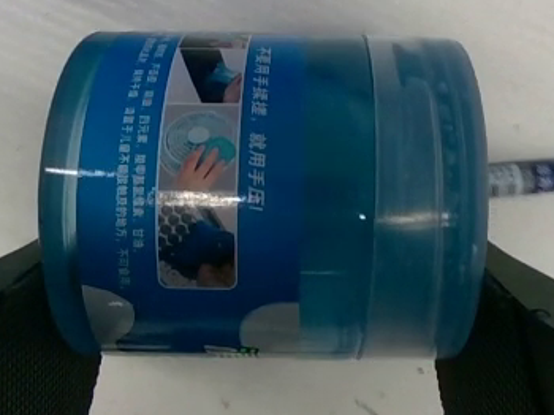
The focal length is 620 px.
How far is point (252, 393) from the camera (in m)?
0.218
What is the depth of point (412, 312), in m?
0.092
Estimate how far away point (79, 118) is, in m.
0.091
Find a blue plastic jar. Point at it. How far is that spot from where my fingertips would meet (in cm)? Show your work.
Where the fingertips would meet: pixel (271, 214), depth ~ 14.9 cm
Blue plastic jar: pixel (266, 206), depth ~ 8.7 cm
Forward = object depth - fingertip depth = 8.7 - 14.9 = -6.2 cm
Right of the fingertips ~ 0.2 cm
Down from the fingertips ~ -0.8 cm
Straight-line distance = sqrt(forward**2 + right**2 + down**2) = sqrt((-6.2)**2 + 0.2**2 + (-0.8)**2) = 6.3 cm
